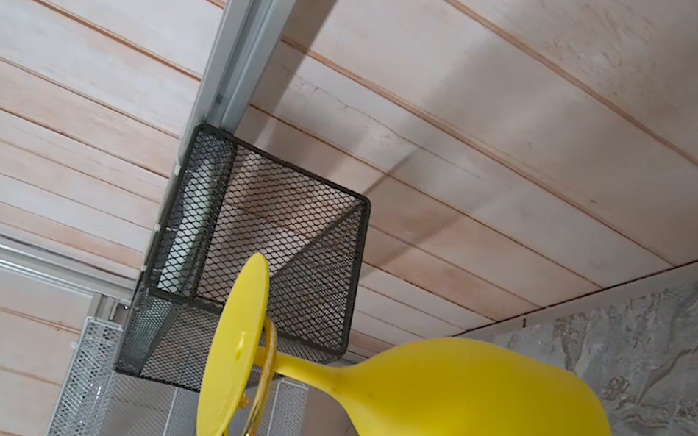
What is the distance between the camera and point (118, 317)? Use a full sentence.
The distance between the camera and point (118, 317) comes out to 64.2 centimetres.
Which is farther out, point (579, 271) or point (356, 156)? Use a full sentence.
Measured from the camera, the farther of point (579, 271) and point (356, 156) is point (579, 271).
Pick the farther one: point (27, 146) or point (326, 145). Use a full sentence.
Comparing how far point (27, 146) and point (326, 145) are from the camera, the farther is point (27, 146).
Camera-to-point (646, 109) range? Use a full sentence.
The camera sees point (646, 109) at a depth of 32.3 centimetres.
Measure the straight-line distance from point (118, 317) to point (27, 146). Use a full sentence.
Measured point to point, point (118, 317) and point (27, 146) are 26.9 centimetres apart.
